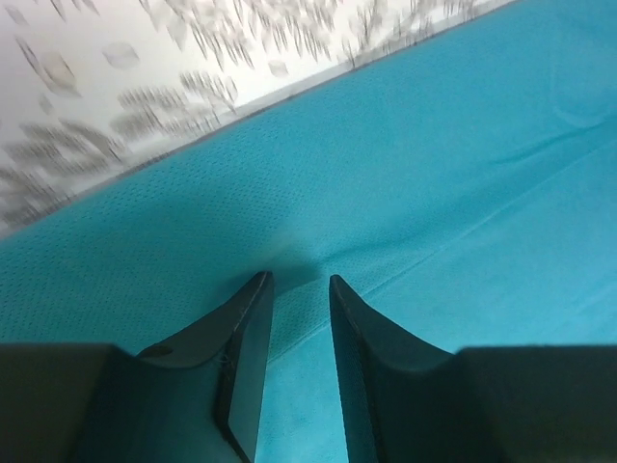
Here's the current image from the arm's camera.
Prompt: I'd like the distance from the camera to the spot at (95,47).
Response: About 101 mm.

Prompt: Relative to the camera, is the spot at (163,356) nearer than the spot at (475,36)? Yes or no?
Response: Yes.

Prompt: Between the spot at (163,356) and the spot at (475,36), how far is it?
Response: About 163 mm.

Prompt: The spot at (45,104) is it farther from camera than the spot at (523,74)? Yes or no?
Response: No.

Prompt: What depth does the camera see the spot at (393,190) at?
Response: About 160 mm.

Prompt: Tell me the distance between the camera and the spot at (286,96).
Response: About 128 mm.

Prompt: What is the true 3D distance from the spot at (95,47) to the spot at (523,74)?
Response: About 171 mm.

